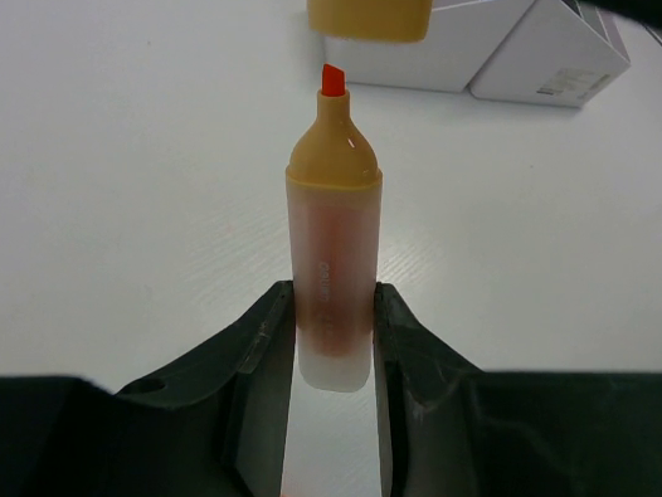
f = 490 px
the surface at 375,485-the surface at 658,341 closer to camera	The surface at 375,485.
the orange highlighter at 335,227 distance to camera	118 millimeters.
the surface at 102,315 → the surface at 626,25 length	677 millimeters.
